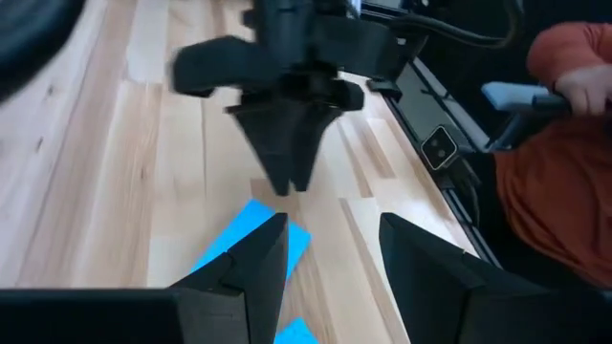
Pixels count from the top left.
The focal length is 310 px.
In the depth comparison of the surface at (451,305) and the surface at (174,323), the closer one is the surface at (174,323).
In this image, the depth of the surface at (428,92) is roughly 241.9 cm.
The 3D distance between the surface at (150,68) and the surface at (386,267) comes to 38.9 cm.
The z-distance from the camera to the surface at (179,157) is 30.2 cm.
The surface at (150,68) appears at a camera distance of 37.7 cm.
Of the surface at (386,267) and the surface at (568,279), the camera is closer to the surface at (386,267).
